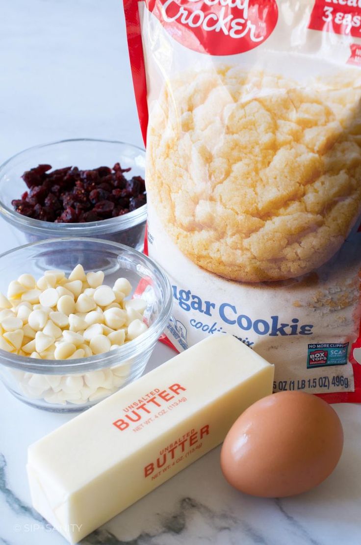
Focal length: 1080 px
Measured across, the brown egg comes to 45 mm.
The camera is separated from the brown egg by 472 mm.
